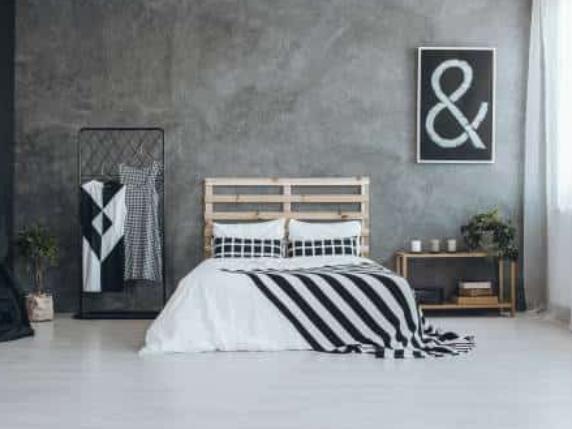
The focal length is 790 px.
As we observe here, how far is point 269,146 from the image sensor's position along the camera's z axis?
7.35 meters

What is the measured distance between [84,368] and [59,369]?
0.14 meters

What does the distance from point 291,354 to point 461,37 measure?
3.77 meters

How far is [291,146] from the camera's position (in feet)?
24.1

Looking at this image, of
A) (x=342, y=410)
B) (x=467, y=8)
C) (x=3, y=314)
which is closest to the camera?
(x=342, y=410)

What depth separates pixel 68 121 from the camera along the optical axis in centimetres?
734

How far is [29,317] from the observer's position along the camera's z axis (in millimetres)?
6771

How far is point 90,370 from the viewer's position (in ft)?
15.0

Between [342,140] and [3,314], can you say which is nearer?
[3,314]

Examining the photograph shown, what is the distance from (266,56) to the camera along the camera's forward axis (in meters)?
7.34

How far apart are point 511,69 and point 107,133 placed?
12.6 feet

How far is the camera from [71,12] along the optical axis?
24.0ft

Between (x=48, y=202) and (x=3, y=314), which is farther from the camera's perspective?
(x=48, y=202)

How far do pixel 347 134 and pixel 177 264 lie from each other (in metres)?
1.99

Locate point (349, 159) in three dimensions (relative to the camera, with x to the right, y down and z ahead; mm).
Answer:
(600, -515, 7375)

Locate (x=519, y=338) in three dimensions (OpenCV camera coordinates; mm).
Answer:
(1702, 903, 5749)

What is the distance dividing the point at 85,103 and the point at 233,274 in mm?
2834

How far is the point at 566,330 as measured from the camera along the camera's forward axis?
6.15 metres

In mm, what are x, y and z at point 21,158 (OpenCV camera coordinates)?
(-2474, -525, 7342)

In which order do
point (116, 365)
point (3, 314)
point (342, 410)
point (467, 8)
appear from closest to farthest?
point (342, 410) → point (116, 365) → point (3, 314) → point (467, 8)

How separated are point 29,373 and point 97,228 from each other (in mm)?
2585

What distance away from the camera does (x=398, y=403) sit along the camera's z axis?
371 centimetres

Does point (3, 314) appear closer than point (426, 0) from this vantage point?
Yes
